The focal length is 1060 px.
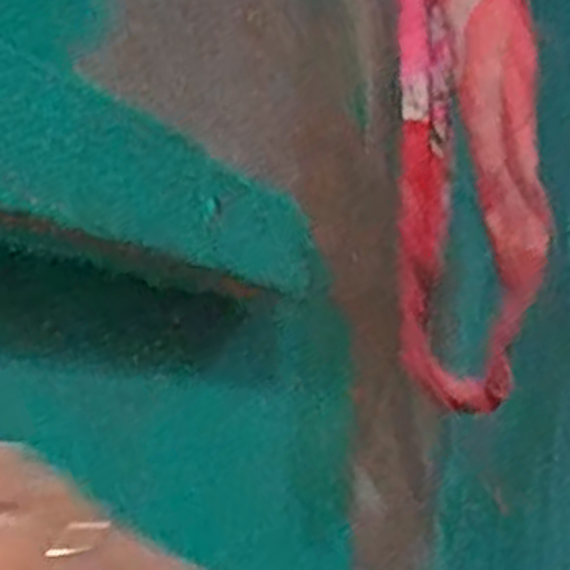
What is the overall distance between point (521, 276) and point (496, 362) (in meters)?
0.044

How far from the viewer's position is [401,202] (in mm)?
515

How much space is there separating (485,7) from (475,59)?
1.01 inches

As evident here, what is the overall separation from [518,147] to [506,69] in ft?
0.125

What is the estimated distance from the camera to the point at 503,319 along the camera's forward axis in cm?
50.3

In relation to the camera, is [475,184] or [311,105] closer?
[311,105]

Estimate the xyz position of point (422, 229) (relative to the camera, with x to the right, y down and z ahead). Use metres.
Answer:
(0.069, -0.028, 0.527)

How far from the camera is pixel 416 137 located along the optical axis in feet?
1.726

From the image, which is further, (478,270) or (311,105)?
(478,270)

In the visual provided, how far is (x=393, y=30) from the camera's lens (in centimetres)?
53.4

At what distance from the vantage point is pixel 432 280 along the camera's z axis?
0.530 m

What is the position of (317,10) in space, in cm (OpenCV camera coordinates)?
(1.5, -12.3, 47.6)

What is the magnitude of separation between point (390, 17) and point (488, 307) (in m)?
0.153

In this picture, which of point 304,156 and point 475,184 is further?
point 475,184

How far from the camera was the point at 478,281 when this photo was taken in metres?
0.527

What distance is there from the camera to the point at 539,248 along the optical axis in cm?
48.7

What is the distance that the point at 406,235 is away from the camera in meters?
0.518

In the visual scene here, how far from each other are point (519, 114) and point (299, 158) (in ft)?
0.371

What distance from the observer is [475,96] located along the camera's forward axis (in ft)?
1.705

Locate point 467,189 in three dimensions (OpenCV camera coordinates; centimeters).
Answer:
(9.2, -4.8, 53.1)
